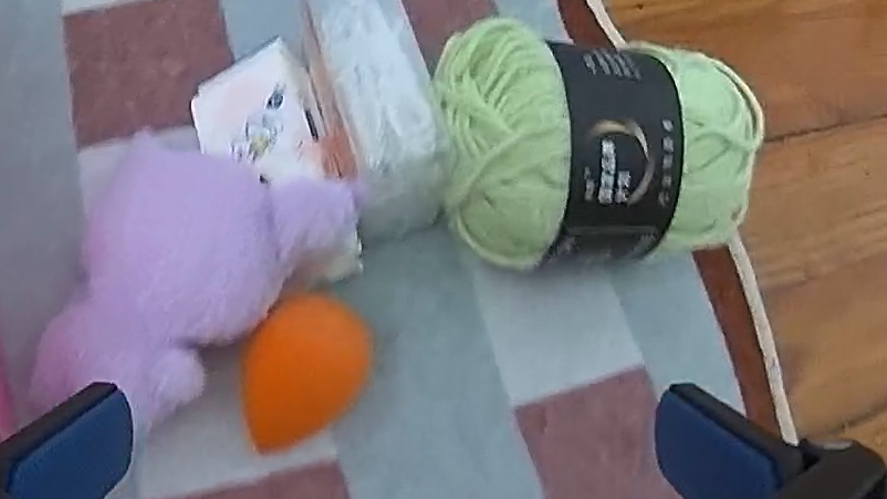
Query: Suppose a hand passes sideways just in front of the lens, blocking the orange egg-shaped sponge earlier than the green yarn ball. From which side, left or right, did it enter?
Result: left
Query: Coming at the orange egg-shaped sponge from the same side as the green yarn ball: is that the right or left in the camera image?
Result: right
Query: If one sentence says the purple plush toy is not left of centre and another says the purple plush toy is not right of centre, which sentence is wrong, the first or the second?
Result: the first
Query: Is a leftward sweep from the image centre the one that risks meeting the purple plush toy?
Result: yes
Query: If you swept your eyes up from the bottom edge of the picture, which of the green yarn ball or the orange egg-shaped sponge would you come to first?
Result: the orange egg-shaped sponge
